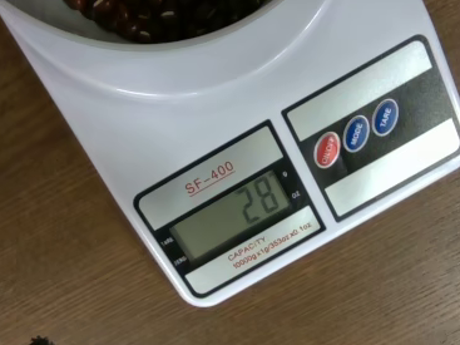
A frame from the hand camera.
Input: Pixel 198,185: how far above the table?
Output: 0.022 m
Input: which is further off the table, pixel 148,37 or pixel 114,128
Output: pixel 148,37
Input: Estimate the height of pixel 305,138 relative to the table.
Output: 0.021 m
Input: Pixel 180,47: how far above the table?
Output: 0.049 m
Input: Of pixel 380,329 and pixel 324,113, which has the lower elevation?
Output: pixel 380,329
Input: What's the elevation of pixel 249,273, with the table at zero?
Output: 0.016 m
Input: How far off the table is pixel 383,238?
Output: 0.000 m
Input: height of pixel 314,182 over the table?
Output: 0.018 m
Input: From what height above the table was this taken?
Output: 0.198 m
